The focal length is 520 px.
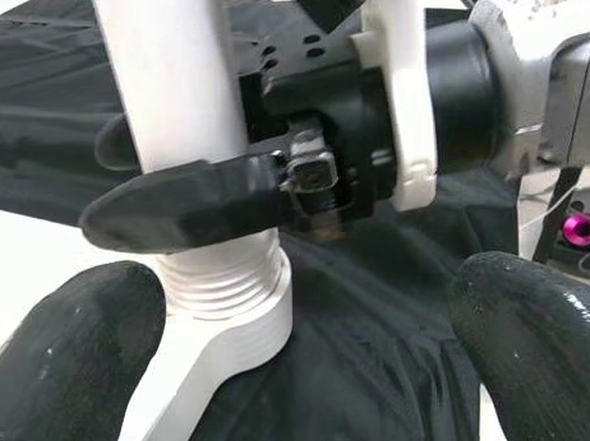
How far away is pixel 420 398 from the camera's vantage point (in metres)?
0.187

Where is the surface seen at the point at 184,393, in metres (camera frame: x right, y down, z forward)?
(-0.037, 0.058, 0.168)

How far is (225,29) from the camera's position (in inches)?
6.09

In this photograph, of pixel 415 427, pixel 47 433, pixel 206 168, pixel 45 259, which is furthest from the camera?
pixel 45 259

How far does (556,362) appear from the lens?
0.230 ft

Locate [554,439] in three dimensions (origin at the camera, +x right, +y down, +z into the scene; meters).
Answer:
(0.035, 0.030, 0.071)

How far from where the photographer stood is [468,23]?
6.54 inches

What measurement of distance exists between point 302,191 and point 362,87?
34 mm

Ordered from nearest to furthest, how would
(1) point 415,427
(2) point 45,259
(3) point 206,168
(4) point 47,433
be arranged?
(4) point 47,433 < (3) point 206,168 < (1) point 415,427 < (2) point 45,259

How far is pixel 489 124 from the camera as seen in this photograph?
6.37 inches

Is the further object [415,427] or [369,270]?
[369,270]

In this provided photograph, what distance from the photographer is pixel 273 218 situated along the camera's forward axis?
153 millimetres

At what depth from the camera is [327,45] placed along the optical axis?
0.518ft

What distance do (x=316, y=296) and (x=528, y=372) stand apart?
0.495ft

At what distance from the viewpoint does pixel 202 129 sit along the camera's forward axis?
15.8 centimetres

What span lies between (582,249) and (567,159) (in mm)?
943

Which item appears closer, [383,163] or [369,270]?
[383,163]

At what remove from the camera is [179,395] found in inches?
6.50

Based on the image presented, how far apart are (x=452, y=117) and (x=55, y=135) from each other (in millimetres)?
262

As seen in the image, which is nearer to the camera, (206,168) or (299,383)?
(206,168)

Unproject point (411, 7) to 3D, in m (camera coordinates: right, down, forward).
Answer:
(0.029, -0.053, 0.134)

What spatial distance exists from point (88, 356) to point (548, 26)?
148 millimetres

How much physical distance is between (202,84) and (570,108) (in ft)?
0.354
